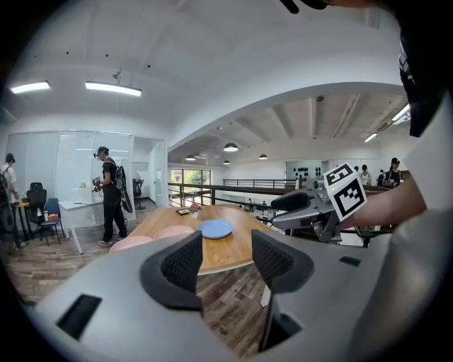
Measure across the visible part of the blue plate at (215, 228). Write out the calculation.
True size ≈ 23.6 cm
Edges: (197, 229), (232, 229)
Size in pixels = 232 − 197 = 35 px
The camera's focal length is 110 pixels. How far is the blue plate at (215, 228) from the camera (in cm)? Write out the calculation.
Distance = focal length × true size ÷ size in pixels = 110 × 23.6 ÷ 35 = 74.2 cm
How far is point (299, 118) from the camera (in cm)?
363.2
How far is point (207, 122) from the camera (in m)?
1.840
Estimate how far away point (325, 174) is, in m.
0.181
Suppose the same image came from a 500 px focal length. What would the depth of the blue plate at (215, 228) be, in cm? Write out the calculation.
Distance = focal length × true size ÷ size in pixels = 500 × 23.6 ÷ 35 = 337.1 cm
